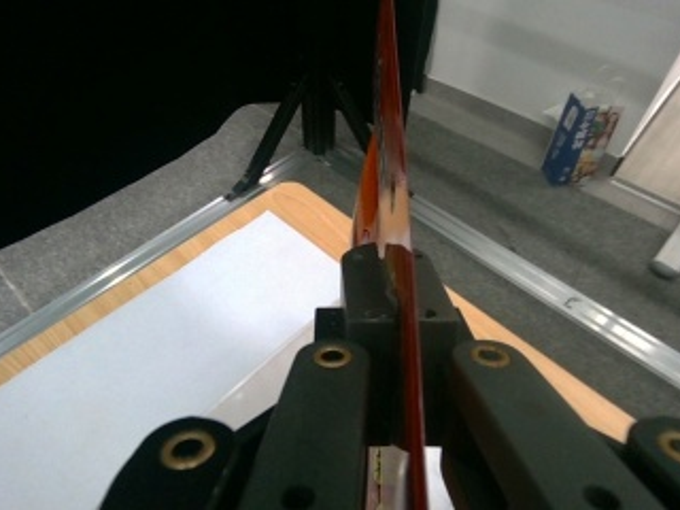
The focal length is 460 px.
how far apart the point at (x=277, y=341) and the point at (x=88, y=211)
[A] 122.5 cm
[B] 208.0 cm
[A]
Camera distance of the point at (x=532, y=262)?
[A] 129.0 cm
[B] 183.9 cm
[A]
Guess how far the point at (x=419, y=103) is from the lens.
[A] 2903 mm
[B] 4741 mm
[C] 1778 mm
[C]
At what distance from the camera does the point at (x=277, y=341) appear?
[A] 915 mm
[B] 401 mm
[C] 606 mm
[B]
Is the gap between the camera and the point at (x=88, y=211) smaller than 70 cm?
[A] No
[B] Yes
[A]
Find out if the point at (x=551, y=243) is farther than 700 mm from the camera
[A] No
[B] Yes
[B]
